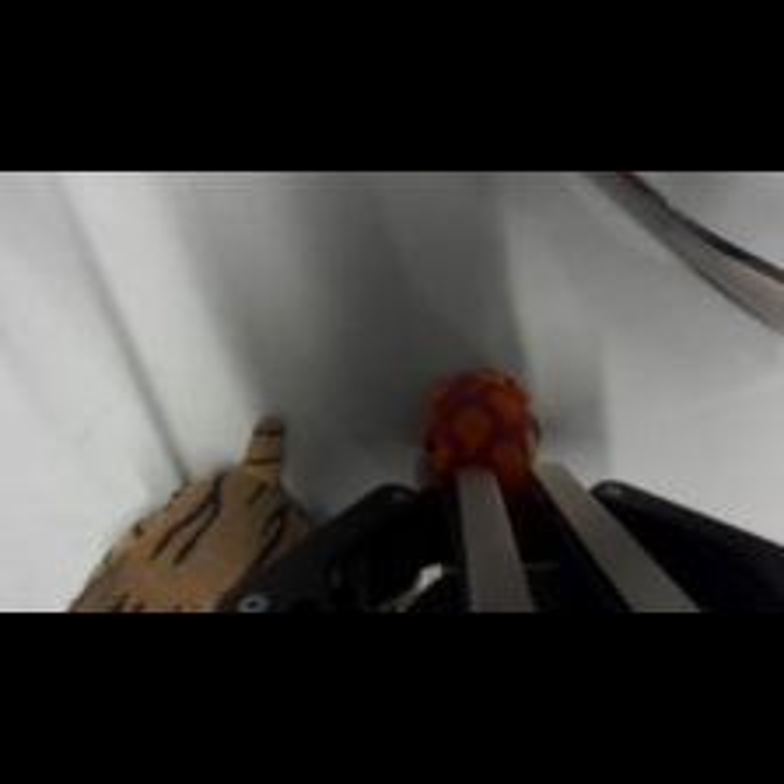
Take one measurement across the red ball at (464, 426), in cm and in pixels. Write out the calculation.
True span ~ 3.4 cm
Endpoints: (423, 418), (533, 441)
Span in pixels = sqrt((533 - 423)**2 + (441 - 418)**2) = 112 px
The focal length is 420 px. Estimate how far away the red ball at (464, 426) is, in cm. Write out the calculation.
Distance = focal length * true span / span in pixels = 420 * 3.4 / 112 = 12.8 cm
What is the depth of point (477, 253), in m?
0.149
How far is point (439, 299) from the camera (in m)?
0.153
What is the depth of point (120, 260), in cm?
14.6
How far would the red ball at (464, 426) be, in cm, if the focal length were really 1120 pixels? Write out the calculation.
Distance = focal length * true span / span in pixels = 1120 * 3.4 / 112 = 34.0 cm
